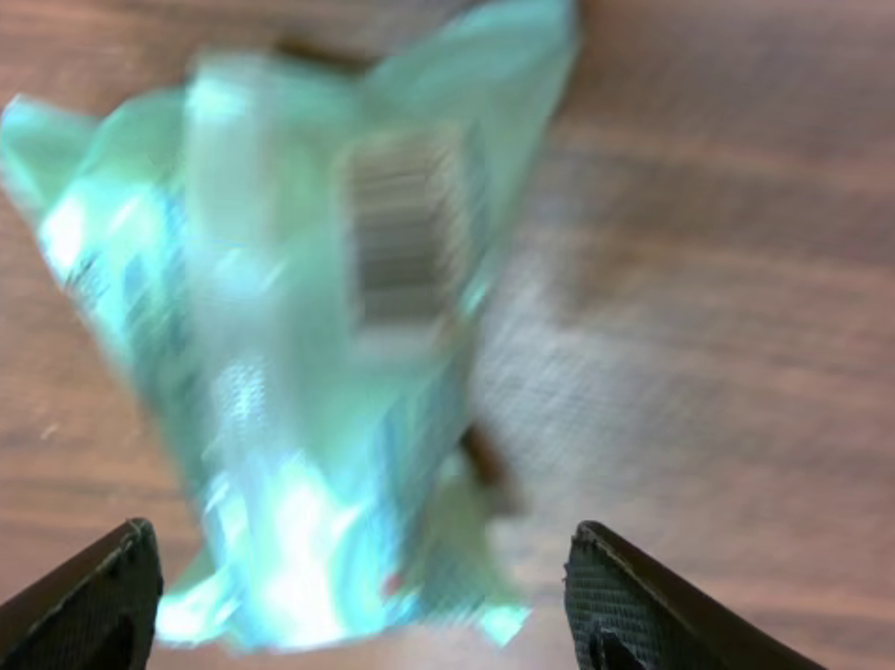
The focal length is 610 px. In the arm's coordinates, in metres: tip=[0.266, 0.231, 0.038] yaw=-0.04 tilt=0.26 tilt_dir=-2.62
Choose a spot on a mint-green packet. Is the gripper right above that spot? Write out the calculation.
Mint-green packet: pixel (272, 219)
Going straight down, the gripper lands at: (358, 553)
Error right in the picture ~ -0.014 m
Error up in the picture ~ 0.049 m
Picture right, in the arm's axes = (cos(yaw), sin(yaw)) = (cos(-0.04), sin(-0.04)) = (0.999, -0.040)
Picture up, in the arm's axes = (-sin(yaw), cos(yaw)) = (0.040, 0.999)
Move = error right * picture right + error up * picture up = -0.014 * (0.999, -0.040) + 0.049 * (0.040, 0.999) = (-0.012, 0.050) m
Target = tip + move = (0.266, 0.231) + (-0.012, 0.050) = (0.254, 0.281) m
Distance to move = sqrt((-0.012)**2 + 0.050**2) = 0.051 m
Lined up (within 0.02 m)? 0.051 >= 0.02, so no
